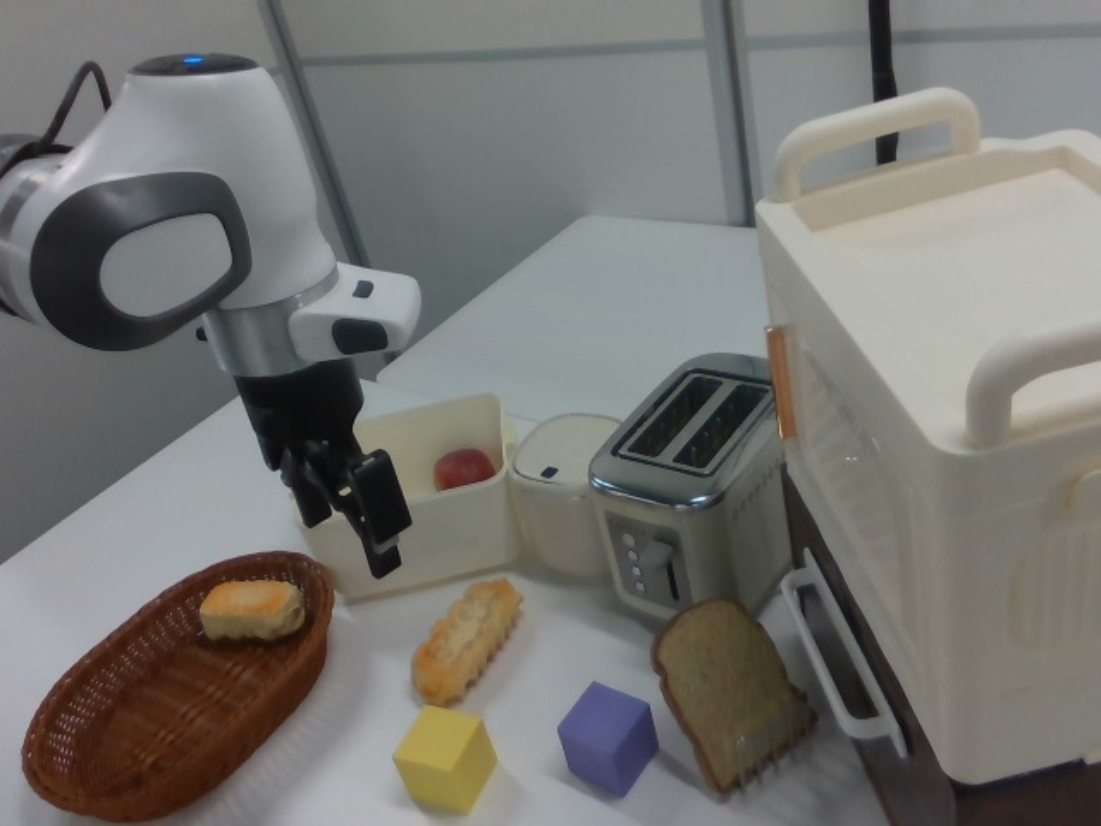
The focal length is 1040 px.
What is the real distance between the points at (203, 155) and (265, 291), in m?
0.086
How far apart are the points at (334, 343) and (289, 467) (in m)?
0.137
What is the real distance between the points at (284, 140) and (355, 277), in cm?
10.0
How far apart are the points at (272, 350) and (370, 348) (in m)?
0.057
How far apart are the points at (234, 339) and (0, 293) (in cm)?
12.4
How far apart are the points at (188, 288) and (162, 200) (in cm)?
4.6
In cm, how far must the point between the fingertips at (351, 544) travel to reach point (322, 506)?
4.5
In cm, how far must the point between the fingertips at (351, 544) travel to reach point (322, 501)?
4.6
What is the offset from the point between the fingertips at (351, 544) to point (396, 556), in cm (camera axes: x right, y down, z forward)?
3.9, 0.3, -4.4
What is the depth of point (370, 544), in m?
0.703
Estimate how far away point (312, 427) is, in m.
0.659
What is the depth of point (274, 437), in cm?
66.4
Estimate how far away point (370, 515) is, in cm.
66.5
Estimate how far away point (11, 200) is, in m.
0.533
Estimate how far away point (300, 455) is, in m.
0.710
